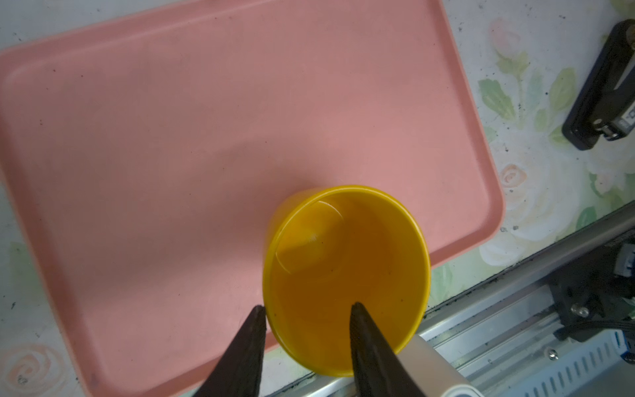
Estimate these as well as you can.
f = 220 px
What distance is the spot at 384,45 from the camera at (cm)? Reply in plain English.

The depth of the spot at 384,45 is 21.2 centimeters.

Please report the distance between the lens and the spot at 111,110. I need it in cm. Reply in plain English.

From where the picture was taken, the spot at 111,110 is about 17.8 centimeters away.

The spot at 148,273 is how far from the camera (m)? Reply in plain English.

Relative to the camera, the spot at 148,273 sits at a depth of 0.179 meters.

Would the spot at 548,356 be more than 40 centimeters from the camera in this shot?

no

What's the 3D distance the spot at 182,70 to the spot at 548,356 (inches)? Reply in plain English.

The Euclidean distance from the spot at 182,70 to the spot at 548,356 measures 17.3 inches.

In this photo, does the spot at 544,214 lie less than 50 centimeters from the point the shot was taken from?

yes

